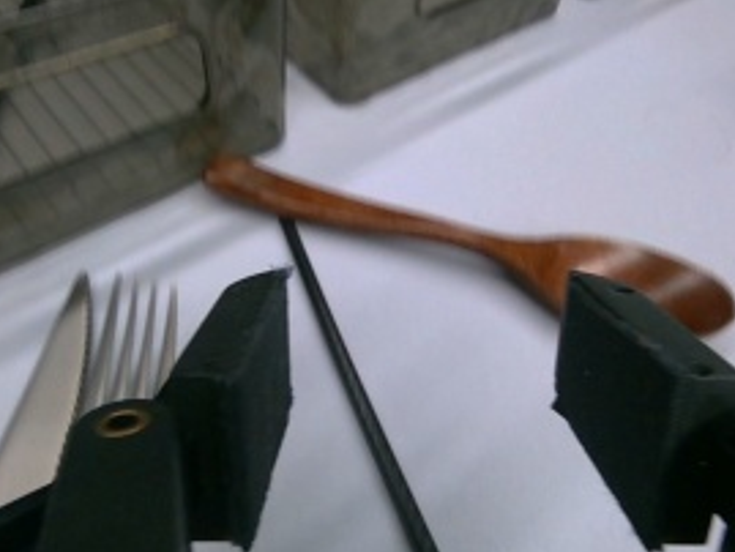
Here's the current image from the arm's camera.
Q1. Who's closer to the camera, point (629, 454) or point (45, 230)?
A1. point (629, 454)

